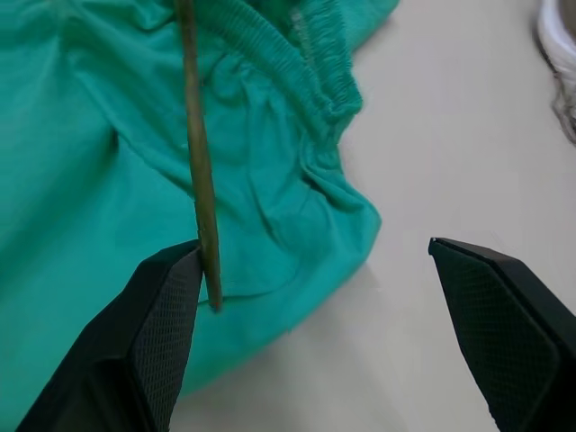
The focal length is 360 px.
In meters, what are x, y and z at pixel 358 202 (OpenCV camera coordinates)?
(0.044, -0.008, 0.210)

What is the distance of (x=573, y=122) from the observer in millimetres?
416

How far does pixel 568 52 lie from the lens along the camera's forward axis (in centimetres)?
42.7

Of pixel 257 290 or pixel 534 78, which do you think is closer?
pixel 257 290

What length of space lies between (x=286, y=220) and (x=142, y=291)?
0.130m

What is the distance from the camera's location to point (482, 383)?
3.04 inches

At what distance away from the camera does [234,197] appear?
194mm

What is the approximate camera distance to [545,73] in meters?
0.447

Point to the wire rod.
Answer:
[199, 190]

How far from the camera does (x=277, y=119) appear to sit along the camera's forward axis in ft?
0.667

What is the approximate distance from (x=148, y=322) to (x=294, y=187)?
149mm

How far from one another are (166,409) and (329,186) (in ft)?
0.509

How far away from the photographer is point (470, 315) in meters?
0.083

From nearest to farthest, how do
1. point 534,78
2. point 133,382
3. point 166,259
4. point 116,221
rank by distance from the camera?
point 133,382
point 166,259
point 116,221
point 534,78

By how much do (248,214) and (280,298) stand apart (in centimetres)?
4.8

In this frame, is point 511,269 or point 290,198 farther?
point 290,198

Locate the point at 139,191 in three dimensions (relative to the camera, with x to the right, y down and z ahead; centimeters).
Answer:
(-7.5, -1.3, 18.4)

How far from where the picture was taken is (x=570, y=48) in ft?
1.396
